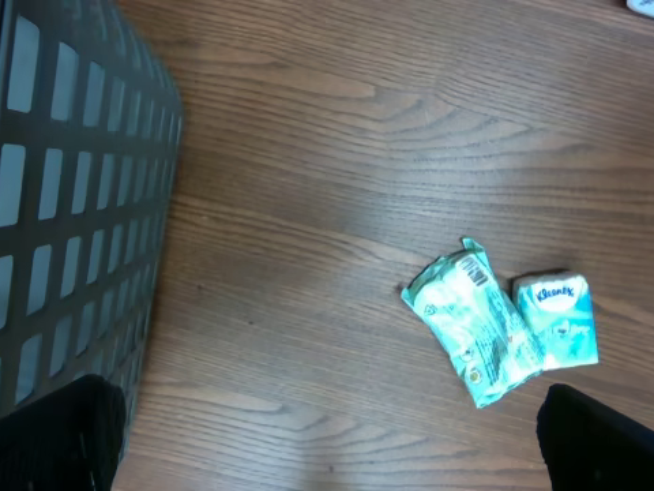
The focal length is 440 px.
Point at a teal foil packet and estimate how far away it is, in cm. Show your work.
Location: (454, 295)
Edge pixels: (435, 262), (519, 383)
Apparent span = √((519 − 435)² + (383 − 262)²) = 147 px
True span ≈ 11.6 cm
Distance = focal length × true span ÷ apparent span = 440 × 11.6 ÷ 147 = 34.7 cm
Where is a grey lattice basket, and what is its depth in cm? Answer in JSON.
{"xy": [78, 131], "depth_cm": 17.1}
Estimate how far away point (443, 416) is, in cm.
39.7
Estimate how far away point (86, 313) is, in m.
0.215
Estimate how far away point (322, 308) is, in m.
0.384
